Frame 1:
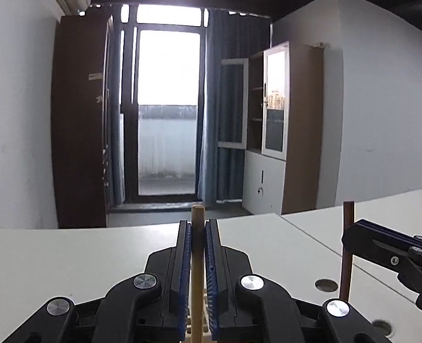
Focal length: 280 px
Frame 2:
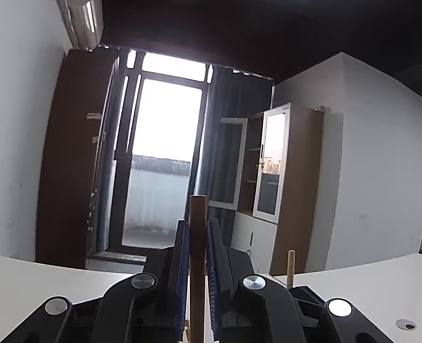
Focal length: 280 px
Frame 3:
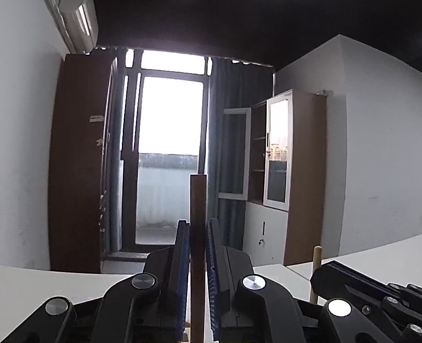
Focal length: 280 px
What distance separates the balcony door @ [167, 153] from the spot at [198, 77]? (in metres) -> 1.01 meters
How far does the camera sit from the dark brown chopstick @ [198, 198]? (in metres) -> 0.12 meters
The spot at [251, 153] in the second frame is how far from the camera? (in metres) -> 2.90 meters
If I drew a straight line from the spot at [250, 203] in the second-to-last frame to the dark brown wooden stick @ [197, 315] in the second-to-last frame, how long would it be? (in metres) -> 2.70 meters
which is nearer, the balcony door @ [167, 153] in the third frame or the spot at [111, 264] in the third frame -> the spot at [111, 264] in the third frame
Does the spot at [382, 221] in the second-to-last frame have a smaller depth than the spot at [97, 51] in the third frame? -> yes
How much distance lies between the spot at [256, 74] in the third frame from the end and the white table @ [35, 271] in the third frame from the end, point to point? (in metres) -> 2.73 meters
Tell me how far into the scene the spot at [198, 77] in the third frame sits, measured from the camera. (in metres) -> 3.25 meters
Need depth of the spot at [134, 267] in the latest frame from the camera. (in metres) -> 2.66 meters
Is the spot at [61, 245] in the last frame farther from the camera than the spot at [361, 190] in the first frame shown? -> no
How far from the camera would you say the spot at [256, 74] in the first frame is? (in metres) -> 2.79 meters
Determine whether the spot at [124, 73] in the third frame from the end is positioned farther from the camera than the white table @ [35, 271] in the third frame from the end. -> yes
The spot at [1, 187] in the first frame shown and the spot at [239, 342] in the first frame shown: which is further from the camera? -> the spot at [1, 187] in the first frame shown
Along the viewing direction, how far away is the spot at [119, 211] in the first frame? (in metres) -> 2.98 meters
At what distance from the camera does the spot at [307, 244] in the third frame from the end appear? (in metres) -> 0.79 meters
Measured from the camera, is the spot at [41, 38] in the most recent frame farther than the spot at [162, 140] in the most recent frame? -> no
